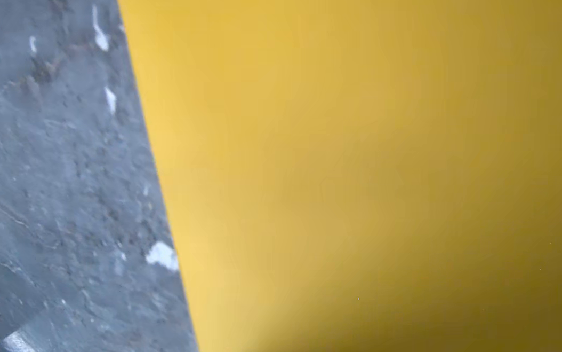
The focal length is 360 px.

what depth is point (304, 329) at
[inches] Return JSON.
{"estimate_in": 2.9}
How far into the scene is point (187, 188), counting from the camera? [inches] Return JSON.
{"estimate_in": 3.0}
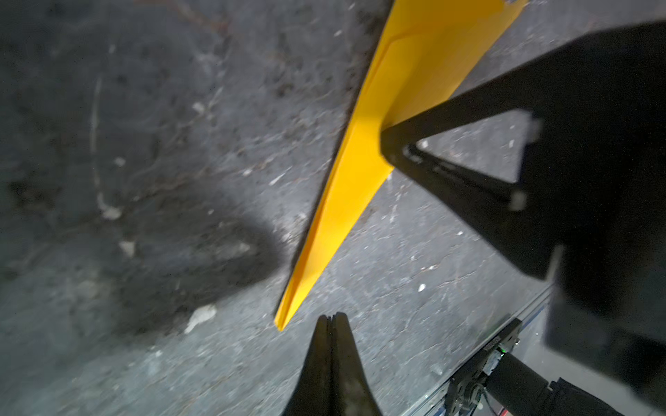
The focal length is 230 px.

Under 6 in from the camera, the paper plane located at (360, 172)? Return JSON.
{"estimate": true}
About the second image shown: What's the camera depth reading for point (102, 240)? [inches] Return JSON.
{"estimate_in": 2.8}
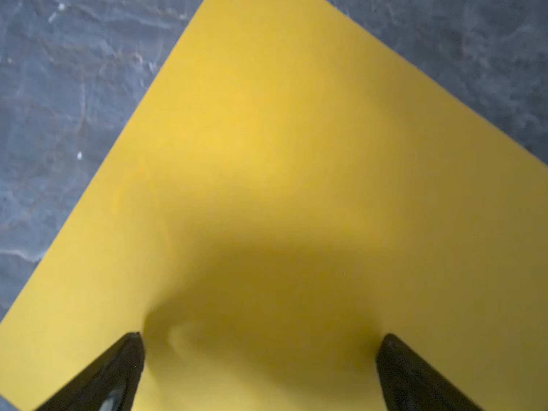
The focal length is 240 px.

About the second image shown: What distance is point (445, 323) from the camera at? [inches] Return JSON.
{"estimate_in": 9.4}
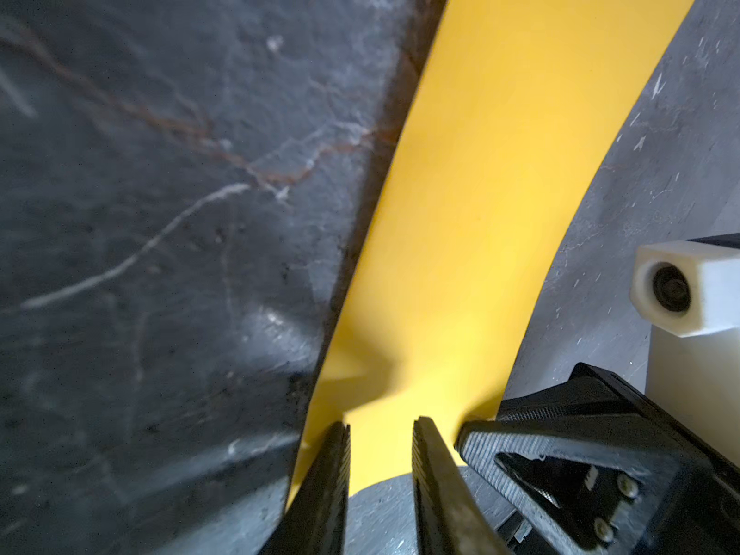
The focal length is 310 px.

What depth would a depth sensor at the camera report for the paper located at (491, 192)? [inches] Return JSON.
{"estimate_in": 3.4}
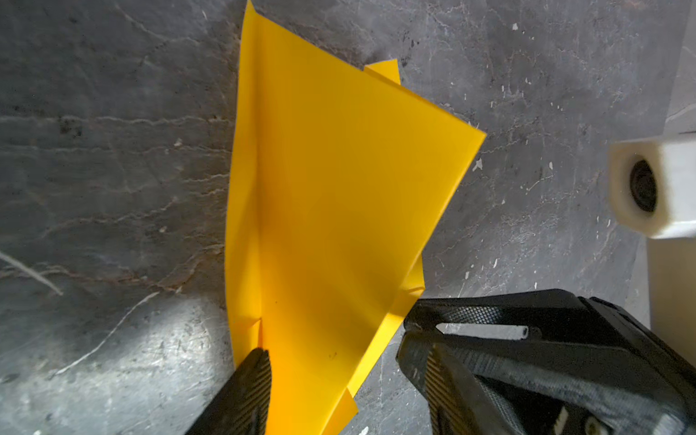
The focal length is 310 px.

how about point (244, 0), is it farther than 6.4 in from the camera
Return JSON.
{"estimate": false}
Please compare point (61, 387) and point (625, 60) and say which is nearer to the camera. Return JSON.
{"estimate": "point (61, 387)"}
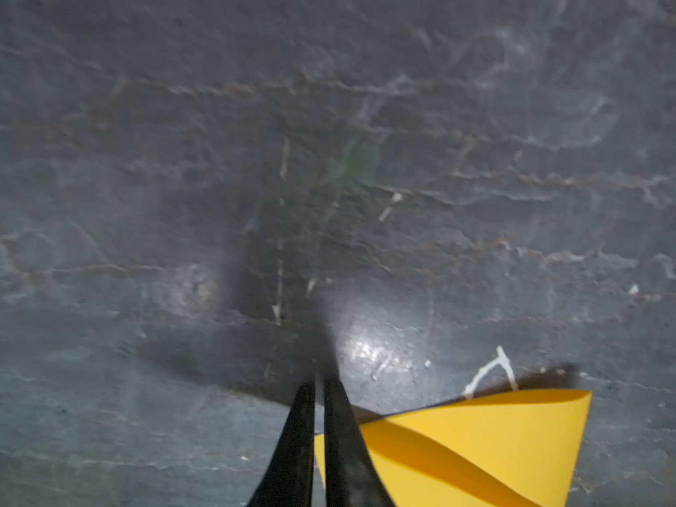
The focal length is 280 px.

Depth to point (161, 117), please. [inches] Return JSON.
{"estimate_in": 2.4}
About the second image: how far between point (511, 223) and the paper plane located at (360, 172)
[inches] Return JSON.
{"estimate_in": 2.5}
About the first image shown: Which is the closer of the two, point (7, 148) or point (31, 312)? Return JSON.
{"estimate": "point (7, 148)"}
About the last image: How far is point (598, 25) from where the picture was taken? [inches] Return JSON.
{"estimate_in": 2.7}
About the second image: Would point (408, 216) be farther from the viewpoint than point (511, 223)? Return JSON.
{"estimate": true}
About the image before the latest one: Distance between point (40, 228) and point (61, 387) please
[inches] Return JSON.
{"estimate_in": 1.9}
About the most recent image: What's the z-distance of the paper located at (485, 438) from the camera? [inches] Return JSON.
{"estimate_in": 4.2}
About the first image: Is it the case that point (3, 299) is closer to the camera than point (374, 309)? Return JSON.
{"estimate": false}
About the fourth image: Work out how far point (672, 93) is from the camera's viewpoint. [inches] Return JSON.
{"estimate_in": 5.7}
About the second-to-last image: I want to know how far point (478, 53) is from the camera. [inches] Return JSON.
{"estimate_in": 7.0}
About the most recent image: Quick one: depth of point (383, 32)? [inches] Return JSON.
{"estimate_in": 2.5}
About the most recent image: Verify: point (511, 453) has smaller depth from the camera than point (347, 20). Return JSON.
{"estimate": false}
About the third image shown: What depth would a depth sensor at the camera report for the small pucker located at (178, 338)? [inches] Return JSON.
{"estimate_in": 3.8}
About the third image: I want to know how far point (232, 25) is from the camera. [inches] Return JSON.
{"estimate_in": 3.7}
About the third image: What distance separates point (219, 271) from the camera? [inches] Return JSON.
{"estimate_in": 3.8}
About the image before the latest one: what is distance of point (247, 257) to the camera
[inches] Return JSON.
{"estimate_in": 4.7}
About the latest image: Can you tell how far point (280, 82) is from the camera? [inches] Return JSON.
{"estimate_in": 2.5}
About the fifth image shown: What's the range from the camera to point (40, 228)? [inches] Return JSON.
{"estimate_in": 3.4}
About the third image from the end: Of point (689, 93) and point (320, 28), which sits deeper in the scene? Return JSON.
{"estimate": "point (689, 93)"}
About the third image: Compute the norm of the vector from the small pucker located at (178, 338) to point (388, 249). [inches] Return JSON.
{"estimate_in": 3.5}
